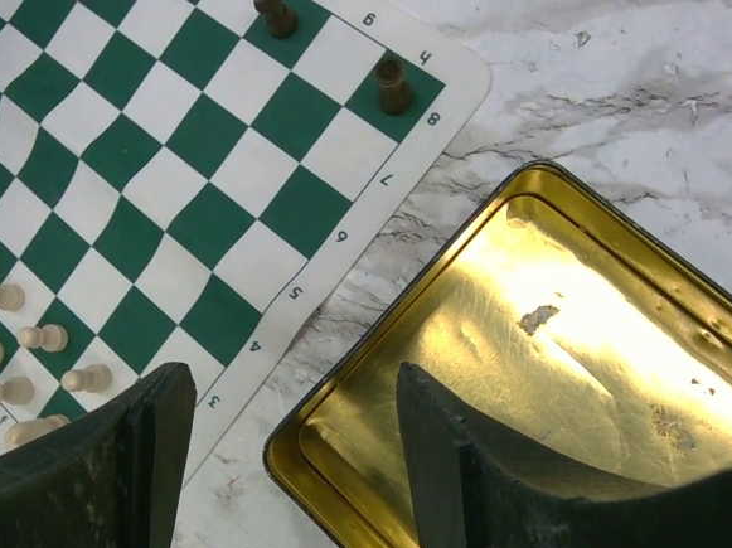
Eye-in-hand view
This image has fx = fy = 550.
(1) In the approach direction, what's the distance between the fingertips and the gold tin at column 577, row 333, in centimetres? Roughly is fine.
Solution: 7 cm from the fingertips.
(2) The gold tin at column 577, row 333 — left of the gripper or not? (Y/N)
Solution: N.
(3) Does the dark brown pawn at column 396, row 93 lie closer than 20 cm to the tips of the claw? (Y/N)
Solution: Y.
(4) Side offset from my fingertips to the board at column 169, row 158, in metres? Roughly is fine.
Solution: It comes to 0.07 m to the left.
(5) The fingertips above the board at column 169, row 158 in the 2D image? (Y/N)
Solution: N.
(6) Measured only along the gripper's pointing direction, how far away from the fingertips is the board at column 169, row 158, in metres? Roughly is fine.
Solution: Looks like 0.18 m.
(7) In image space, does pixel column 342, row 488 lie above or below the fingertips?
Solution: Pixel column 342, row 488 appears below the fingertips in the photo.
